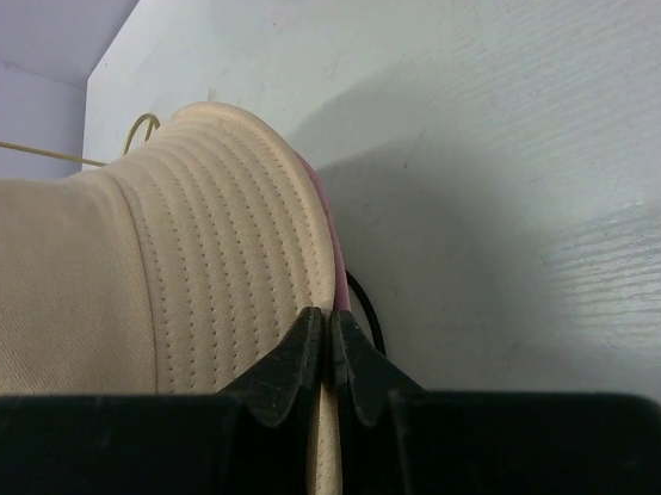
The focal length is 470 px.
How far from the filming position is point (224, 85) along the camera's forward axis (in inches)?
17.40

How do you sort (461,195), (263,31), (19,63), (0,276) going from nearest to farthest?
(0,276), (461,195), (263,31), (19,63)

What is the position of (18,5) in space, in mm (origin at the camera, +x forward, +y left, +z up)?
(687, 461, 358)

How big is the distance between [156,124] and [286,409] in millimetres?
561

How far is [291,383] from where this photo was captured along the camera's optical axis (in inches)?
3.35

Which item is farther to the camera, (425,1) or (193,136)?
(425,1)

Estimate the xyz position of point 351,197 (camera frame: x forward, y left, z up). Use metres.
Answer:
(0.292, -0.013, 0.031)

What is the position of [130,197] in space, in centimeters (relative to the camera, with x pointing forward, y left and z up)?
(16.4, 7.0, 1.8)

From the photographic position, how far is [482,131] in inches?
8.95

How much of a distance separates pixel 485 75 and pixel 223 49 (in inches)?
12.04

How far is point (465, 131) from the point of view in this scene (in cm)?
23.4

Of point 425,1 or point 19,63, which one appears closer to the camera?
point 425,1

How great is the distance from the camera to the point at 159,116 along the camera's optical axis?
1.854 ft

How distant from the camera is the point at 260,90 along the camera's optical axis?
0.391 metres

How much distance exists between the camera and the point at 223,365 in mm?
150

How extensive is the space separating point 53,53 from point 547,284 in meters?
0.894

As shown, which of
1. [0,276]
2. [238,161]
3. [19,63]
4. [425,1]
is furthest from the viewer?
[19,63]

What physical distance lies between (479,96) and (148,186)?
16.1 centimetres

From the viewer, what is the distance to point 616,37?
186 millimetres

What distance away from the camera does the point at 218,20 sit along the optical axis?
18.52 inches

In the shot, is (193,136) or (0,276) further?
(193,136)

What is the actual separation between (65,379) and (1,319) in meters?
0.027
